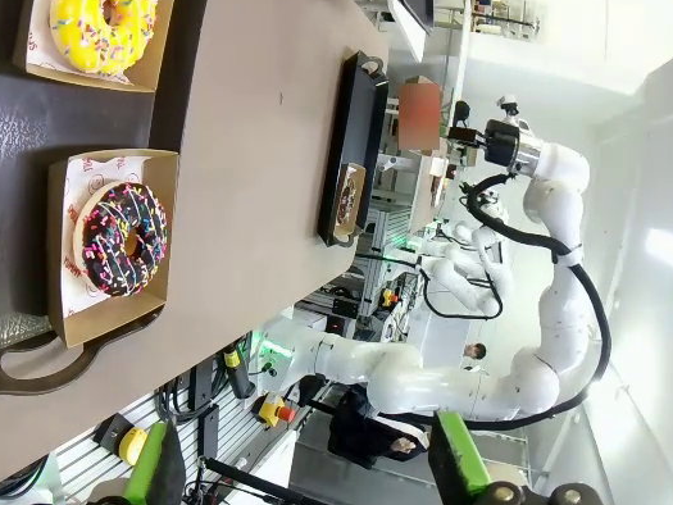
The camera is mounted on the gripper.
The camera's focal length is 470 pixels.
Looking at the point at 354,109 and the point at 326,326, the one further back is the point at 326,326.
Behind the point at 159,351, at a greater camera distance, sits the point at 323,471, by 3.37 m.
In this photo, of the point at 648,140 and the point at 655,312, the more distant one is the point at 648,140.
Along the camera's viewing axis, the point at 399,66 is 4.00 m out.
From the point at 655,312 to the point at 326,326 it is 2.22 m.
The real-world distance between the point at 354,109 and the point at 399,66 is approximately 3.43 m.
